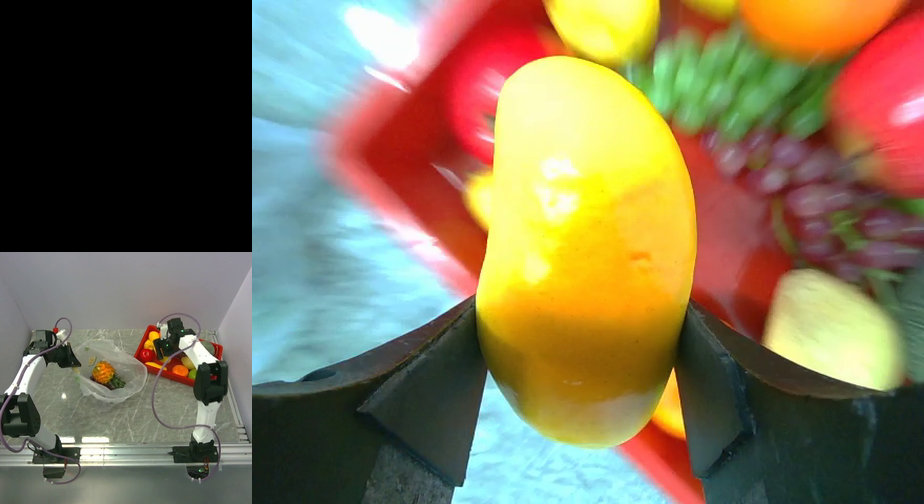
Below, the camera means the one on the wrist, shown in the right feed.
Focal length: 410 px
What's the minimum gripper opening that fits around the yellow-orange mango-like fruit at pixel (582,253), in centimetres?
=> 5.8 centimetres
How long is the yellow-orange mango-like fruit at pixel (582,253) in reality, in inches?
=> 4.3 inches
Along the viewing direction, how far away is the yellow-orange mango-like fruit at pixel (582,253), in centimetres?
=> 10.0 centimetres
